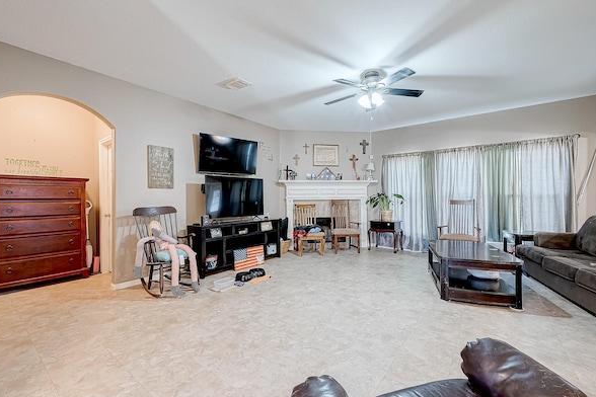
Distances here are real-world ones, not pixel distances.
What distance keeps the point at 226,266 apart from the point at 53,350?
235cm

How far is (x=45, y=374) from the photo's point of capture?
175 centimetres

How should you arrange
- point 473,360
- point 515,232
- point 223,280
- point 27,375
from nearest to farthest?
point 473,360 < point 27,375 < point 223,280 < point 515,232

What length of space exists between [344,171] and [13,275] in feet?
18.5

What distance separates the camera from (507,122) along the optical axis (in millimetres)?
4730

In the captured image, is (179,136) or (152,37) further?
(179,136)

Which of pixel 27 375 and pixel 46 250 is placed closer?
pixel 27 375

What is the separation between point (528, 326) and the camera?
2.39m

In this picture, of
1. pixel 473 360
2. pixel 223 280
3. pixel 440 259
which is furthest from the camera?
pixel 223 280

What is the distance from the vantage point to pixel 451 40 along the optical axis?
256 centimetres

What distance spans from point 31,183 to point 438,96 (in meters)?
5.62

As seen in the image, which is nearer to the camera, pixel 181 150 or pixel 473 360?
pixel 473 360

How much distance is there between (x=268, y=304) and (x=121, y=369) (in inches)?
55.0

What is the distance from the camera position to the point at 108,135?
402 cm

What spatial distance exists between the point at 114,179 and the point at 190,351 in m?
2.46

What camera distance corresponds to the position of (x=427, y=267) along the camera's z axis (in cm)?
430

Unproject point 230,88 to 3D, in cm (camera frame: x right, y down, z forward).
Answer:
(-92, -150, 365)

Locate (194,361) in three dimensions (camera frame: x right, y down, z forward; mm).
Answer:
(-745, 1164, 1895)

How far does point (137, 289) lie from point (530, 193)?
20.3 ft

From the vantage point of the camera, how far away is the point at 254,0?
2050mm

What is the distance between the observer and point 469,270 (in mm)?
3676

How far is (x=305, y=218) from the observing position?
5.92 meters

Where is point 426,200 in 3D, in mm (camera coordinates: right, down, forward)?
(2649, 34, 5569)
